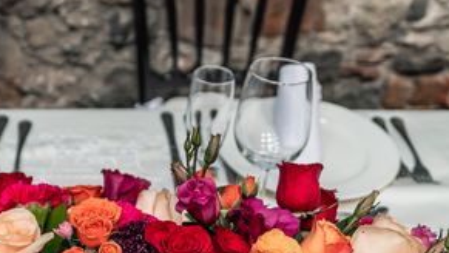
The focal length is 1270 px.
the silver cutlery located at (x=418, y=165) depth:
79.5 inches
